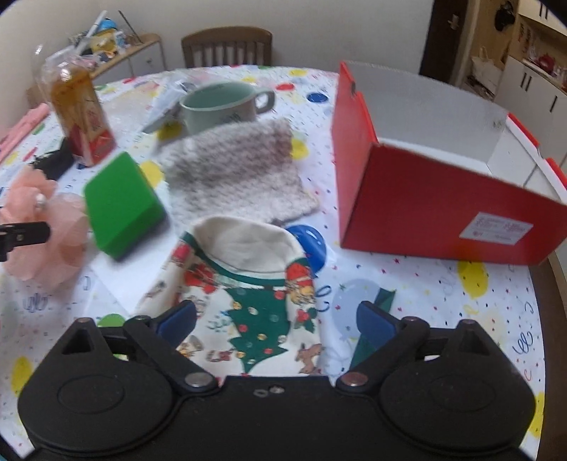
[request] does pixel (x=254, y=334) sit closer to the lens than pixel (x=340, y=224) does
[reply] Yes
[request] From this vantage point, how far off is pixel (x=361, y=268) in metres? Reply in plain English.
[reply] Around 0.217 meters.
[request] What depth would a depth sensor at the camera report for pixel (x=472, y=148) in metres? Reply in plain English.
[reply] Pixel (x=472, y=148) sits about 0.314 meters away.
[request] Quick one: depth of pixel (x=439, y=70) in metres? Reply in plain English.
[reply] Close to 2.062 meters.
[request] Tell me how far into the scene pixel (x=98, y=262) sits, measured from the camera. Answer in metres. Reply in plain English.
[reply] I'd estimate 0.215 meters.
